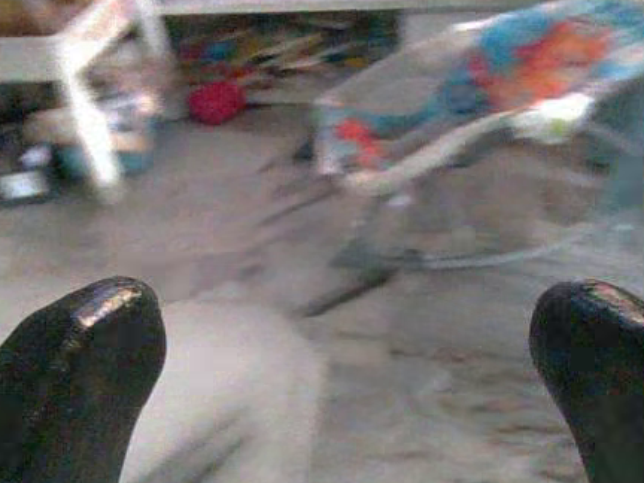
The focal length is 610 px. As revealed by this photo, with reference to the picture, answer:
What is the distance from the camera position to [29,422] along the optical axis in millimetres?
62

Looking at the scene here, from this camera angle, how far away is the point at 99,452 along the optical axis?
0.08 m

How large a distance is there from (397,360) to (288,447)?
22.9 cm

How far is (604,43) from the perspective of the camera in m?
1.12

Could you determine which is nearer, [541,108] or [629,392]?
[629,392]

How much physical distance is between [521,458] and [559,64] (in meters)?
0.73

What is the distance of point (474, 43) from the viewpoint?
1.26 meters

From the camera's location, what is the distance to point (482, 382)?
3.087 feet

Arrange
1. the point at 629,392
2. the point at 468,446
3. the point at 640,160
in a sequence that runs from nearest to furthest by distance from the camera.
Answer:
the point at 629,392 → the point at 468,446 → the point at 640,160

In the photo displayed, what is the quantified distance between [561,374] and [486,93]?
1.23m

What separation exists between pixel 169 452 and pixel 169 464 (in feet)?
0.07

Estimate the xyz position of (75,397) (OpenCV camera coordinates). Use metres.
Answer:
(-0.029, 0.018, 0.069)

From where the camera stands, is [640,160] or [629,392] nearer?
[629,392]

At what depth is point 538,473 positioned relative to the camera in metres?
0.83

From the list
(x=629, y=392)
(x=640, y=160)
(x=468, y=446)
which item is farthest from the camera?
(x=640, y=160)

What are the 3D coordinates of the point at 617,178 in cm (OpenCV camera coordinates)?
(55.0, -11.7, 114.5)

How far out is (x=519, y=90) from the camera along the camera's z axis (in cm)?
120.7

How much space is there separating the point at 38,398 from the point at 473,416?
90.9 centimetres

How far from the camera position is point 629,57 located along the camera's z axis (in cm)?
105.5

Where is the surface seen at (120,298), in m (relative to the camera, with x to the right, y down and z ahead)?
(-0.029, 0.008, 0.087)

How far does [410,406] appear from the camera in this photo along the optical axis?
3.024 ft

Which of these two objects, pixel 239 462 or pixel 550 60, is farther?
pixel 550 60

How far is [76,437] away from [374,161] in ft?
3.43
